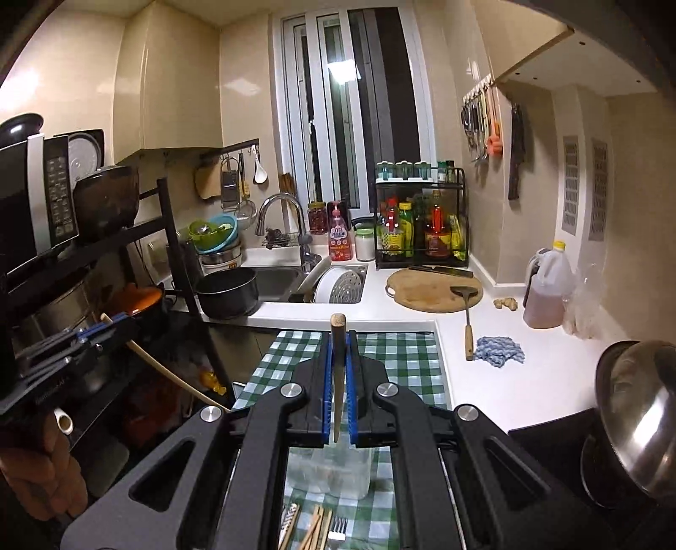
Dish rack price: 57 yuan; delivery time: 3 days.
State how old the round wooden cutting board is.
The photo can't show the cutting board's age, so I can't tell.
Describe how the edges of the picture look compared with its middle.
The edges are curved and darkened at the corners, as with a wide-angle lens, while the middle is clearer.
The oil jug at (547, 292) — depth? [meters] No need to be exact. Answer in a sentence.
The distance from the camera to the oil jug at (547, 292) is 0.54 metres.
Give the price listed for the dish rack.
The dish rack is listed at 57 yuan.
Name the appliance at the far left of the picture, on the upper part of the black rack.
A microwave oven
